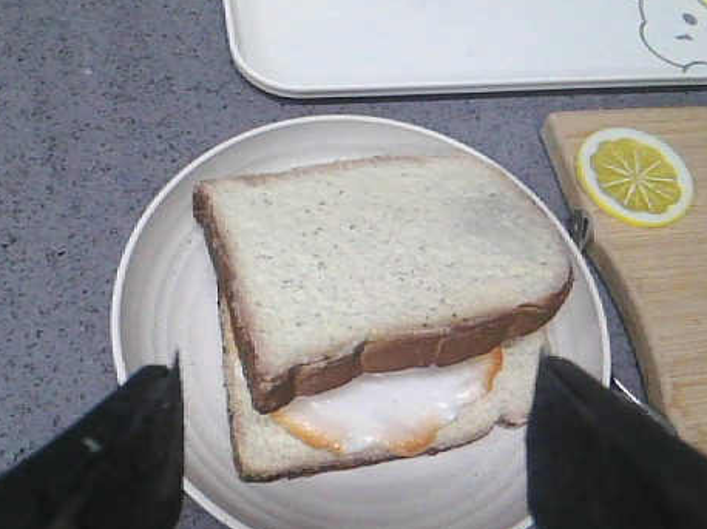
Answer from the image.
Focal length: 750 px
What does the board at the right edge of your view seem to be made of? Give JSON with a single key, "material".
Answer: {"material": "wood"}
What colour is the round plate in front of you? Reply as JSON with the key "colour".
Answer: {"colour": "white"}
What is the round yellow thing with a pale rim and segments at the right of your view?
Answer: It is a slice of lemon, or a model of one.
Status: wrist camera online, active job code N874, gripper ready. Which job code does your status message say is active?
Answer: The active job code is N874.
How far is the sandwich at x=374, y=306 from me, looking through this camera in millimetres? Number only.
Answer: 279
